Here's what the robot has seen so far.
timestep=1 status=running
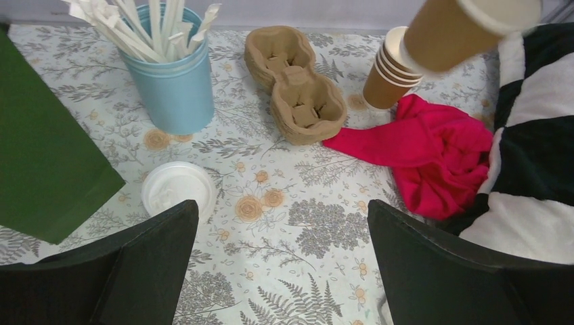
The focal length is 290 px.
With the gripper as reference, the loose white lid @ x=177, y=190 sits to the left.
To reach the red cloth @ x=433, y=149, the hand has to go right.
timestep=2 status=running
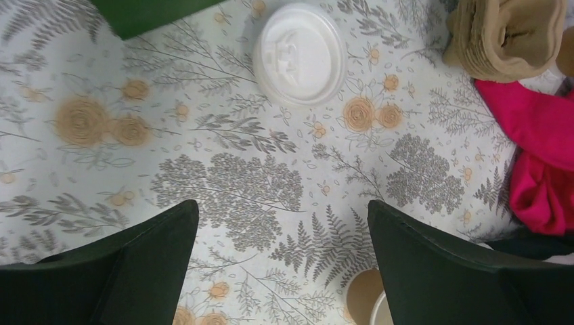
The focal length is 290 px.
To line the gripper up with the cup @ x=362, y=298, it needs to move 8.0 centimetres right.
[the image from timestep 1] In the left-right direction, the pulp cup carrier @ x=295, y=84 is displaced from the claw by 1.2 centimetres right.
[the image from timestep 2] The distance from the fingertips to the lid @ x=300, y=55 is 17.3 centimetres.
